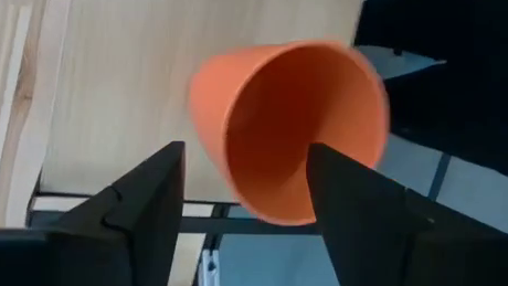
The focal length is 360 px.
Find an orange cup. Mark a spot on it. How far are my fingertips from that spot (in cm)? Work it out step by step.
Where the fingertips would meet: pixel (253, 160), depth ≈ 11.0 cm
Orange cup: pixel (285, 96), depth ≈ 21.4 cm
Ahead = object depth - fingertip depth = 21.4 - 11.0 = 10.4 cm
Right of the fingertips ≈ 2.9 cm
Down from the fingertips ≈ -2.0 cm
Distance = √(ahead² + right² + down²) = √(10.4² + 2.9² + (-2.0)²) = 11.0 cm
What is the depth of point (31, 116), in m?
0.342
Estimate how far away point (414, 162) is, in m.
1.561
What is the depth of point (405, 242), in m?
0.060
